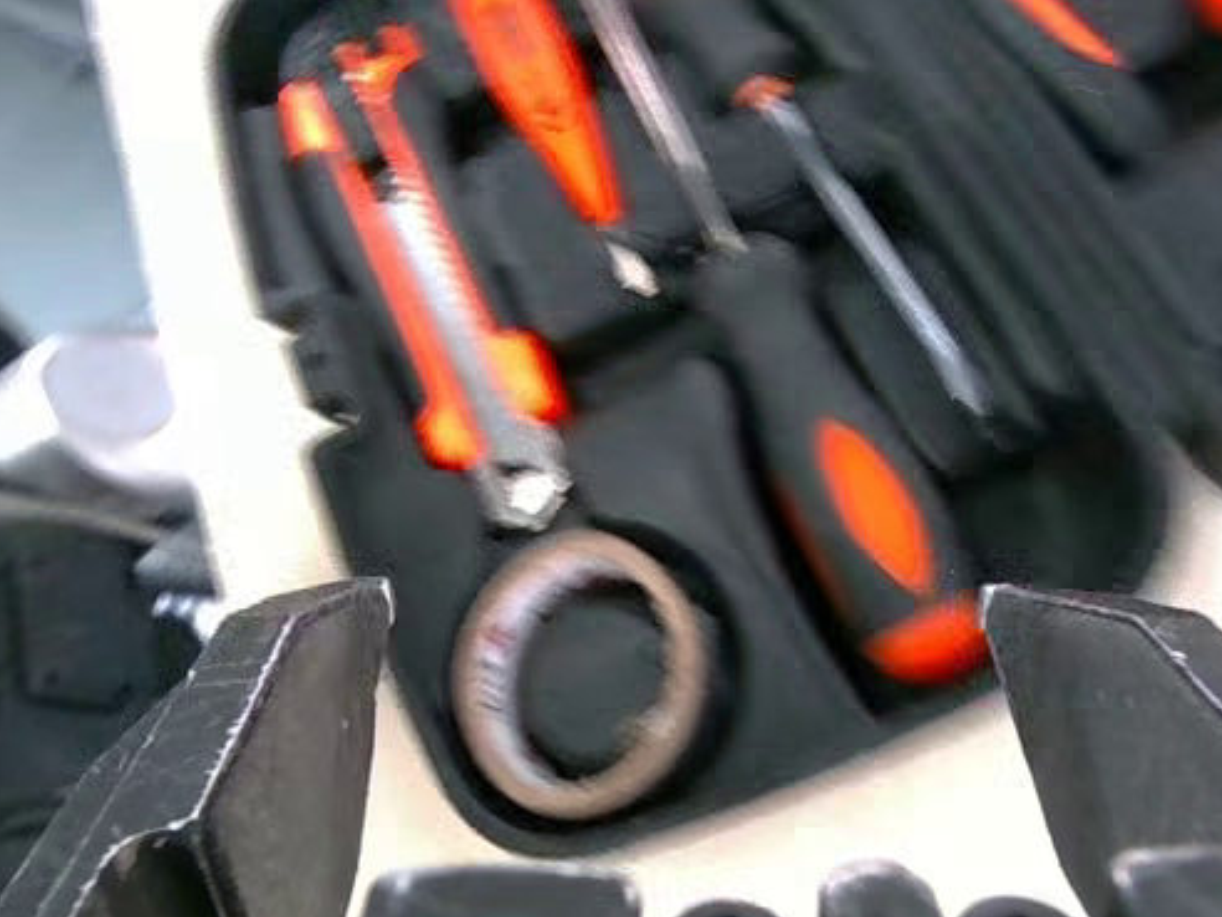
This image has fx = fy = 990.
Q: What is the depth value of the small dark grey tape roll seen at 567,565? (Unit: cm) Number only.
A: 18.5
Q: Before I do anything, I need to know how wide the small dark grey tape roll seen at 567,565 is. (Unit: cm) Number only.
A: 4.8
